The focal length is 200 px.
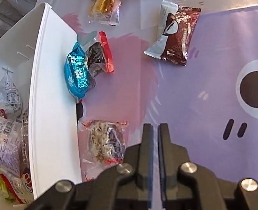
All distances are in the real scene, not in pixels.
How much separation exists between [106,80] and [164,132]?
0.561 ft

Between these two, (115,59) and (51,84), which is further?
(115,59)

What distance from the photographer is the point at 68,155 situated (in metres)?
0.239

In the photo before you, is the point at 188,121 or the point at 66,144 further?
the point at 66,144

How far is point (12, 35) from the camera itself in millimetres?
310

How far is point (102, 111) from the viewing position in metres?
0.260

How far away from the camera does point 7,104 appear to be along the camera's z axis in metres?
0.322

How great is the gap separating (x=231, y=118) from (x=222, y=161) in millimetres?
45

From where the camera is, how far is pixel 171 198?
69mm

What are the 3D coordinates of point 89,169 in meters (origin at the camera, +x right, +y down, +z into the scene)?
(-0.054, 0.087, 0.251)

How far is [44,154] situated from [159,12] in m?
0.237

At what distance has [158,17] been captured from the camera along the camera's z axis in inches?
9.93

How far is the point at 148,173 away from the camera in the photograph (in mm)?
83

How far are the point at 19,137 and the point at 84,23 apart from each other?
0.735ft

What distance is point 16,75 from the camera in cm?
40.5

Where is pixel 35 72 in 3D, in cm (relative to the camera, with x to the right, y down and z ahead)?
(-11.3, -3.5, 21.4)

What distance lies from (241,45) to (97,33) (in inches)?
8.58

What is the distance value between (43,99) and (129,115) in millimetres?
107

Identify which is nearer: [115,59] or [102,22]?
[115,59]

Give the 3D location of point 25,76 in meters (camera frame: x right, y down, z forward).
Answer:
(-0.225, -0.053, 0.379)

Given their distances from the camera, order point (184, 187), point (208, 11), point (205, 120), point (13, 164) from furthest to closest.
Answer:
point (13, 164) → point (208, 11) → point (205, 120) → point (184, 187)

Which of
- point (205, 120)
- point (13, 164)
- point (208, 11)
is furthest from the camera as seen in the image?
point (13, 164)

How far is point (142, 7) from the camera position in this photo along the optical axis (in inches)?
10.61
